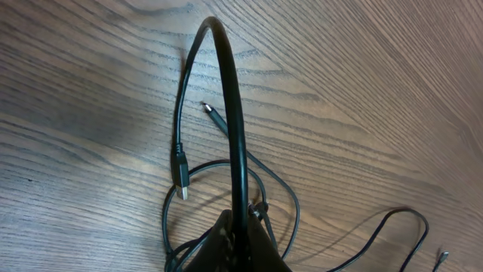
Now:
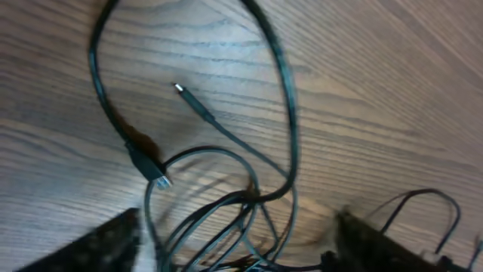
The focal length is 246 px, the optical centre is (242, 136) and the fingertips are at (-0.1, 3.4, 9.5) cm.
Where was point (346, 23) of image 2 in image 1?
[351, 60]
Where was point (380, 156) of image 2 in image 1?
[368, 175]
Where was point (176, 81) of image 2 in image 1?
[206, 101]
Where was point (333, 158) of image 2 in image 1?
[329, 176]
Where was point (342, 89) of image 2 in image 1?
[342, 116]
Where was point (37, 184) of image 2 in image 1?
[66, 190]
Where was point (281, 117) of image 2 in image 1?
[290, 138]
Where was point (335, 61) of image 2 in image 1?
[339, 91]
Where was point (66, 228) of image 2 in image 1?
[87, 233]
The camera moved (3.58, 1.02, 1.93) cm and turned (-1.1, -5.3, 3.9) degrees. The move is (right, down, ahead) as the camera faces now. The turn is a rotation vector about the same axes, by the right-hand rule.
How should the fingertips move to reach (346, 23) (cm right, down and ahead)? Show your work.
Match in image 1: (351, 60)
Lens distortion: small
With the camera's turn undone = (351, 60) rotated by (1.1, 5.3, -3.9) degrees = (374, 43)
Disparity in x = 374 − 346 = 28 px
Pixels from centre = 374 − 242 = 132 px
Depth = (focal length × move right − pixels from centre × move ahead) / disparity = (246 × 3.58 − 132 × 1.93) / 28 = (880.68 − 254.76) / 28 = 625.92 / 28 = 22.4 cm
Right of the camera = (x − centre x) × depth / focal length = (346 − 242) × 22.4 / 246 = 9.5 cm
Down from the camera = (y − centre y) × depth / focal length = (23 − 136) × 22.4 / 246 = -10.3 cm
Offset = (right, down, depth) − fingertips = (9.5, -10.3, 22.4) − (-0.1, 3.4, 9.5) = (9.6, -13.7, 12.9) cm
Between the fingers? no
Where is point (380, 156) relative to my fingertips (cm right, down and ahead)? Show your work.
Match in image 1: (368, 175)
Lens distortion: small
With the camera's turn undone = (368, 175) rotated by (1.1, 5.3, -3.9) degrees = (400, 162)
Disparity in x = 400 − 380 = 20 px
Pixels from centre = 400 − 242 = 158 px
Depth = (focal length × move right − pixels from centre × move ahead) / disparity = (246 × 3.58 − 158 × 1.93) / 20 = (880.68 − 304.94) / 20 = 575.74 / 20 = 28.8 cm
Right of the camera = (x − centre x) × depth / focal length = (380 − 242) × 28.8 / 246 = 16.2 cm
Down from the camera = (y − centre y) × depth / focal length = (156 − 136) × 28.8 / 246 = 2.3 cm
Offset = (right, down, depth) − fingertips = (16.2, 2.3, 28.8) − (-0.1, 3.4, 9.5) = (16.3, -1.1, 19.3) cm
Between the fingers? no
